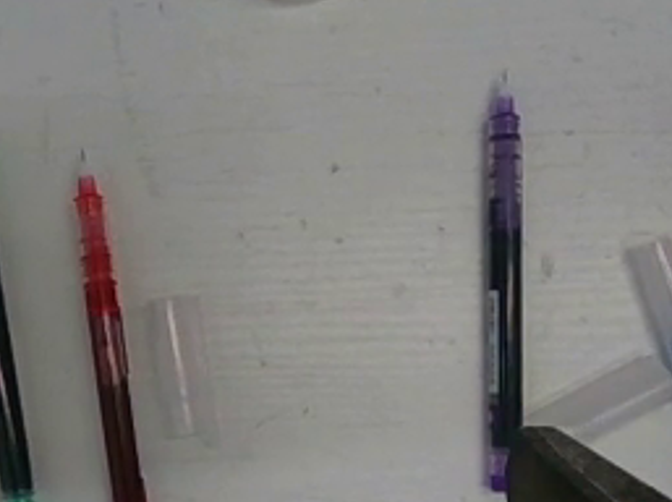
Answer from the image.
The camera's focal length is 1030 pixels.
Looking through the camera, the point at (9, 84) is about 299 millimeters away.
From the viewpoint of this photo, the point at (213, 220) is 300 millimeters away.
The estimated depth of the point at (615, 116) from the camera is 318 millimeters.
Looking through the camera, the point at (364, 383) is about 297 millimeters away.
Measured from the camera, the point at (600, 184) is 314 millimeters away.
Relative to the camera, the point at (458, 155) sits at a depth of 311 millimeters.
